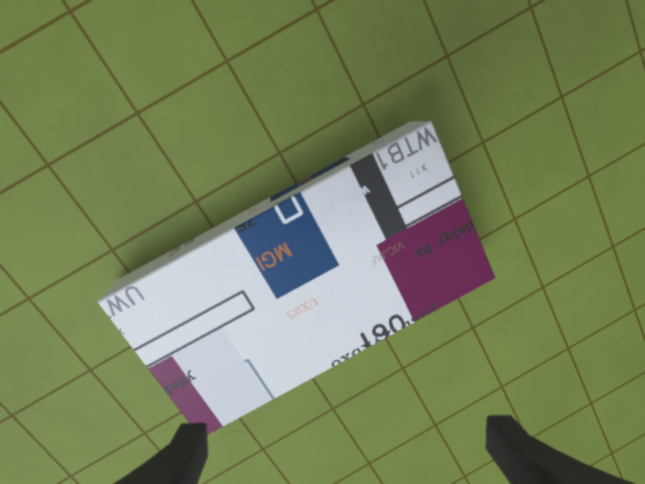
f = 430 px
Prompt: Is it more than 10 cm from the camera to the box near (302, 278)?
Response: Yes.

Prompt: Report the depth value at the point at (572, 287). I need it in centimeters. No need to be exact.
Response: 26 cm.

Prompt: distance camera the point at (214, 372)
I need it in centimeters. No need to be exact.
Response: 21 cm.

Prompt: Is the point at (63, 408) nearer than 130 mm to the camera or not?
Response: No.

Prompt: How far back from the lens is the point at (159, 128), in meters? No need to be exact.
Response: 0.20 m.

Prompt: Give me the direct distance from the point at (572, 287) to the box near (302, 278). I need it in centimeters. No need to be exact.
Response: 17 cm.

